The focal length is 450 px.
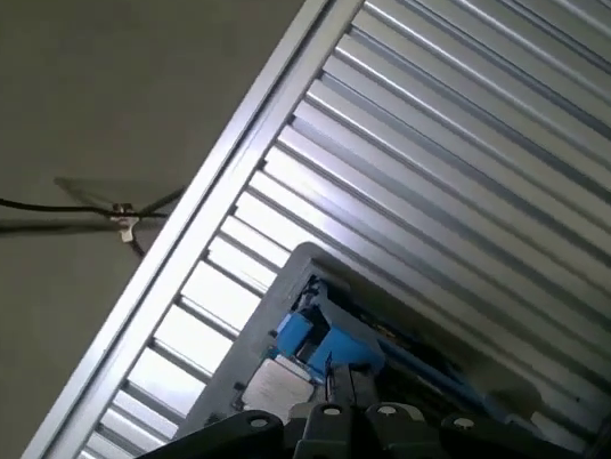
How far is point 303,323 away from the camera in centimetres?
18.1

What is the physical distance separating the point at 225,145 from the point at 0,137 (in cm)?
109.3

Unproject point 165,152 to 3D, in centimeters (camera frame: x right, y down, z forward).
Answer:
(-34.6, -19.0, 113.1)

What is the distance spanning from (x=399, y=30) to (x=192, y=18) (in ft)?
3.106

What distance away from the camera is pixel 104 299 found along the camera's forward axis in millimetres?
1150

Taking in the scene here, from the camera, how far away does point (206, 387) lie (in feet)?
1.094

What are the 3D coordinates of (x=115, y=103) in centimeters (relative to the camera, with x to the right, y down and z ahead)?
(-47.4, -31.4, 114.0)

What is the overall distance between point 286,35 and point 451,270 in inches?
8.39

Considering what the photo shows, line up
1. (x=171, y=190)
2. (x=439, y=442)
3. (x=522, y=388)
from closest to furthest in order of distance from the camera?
(x=439, y=442) → (x=522, y=388) → (x=171, y=190)

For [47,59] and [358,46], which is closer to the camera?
[358,46]

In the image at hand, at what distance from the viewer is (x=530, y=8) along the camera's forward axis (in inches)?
13.16

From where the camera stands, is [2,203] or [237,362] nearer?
[237,362]

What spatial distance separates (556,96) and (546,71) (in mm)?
20

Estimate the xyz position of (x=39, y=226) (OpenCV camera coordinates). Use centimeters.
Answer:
(-68.2, -0.7, 116.0)

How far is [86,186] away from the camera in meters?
1.141

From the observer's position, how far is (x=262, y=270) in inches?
13.33

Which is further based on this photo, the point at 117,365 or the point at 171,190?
the point at 171,190

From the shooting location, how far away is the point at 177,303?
0.343 meters

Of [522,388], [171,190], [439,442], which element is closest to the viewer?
[439,442]

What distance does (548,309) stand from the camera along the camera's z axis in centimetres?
33.0

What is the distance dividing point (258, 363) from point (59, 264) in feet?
3.359

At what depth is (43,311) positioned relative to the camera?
116.0cm

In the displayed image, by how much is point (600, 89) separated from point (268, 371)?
0.318m
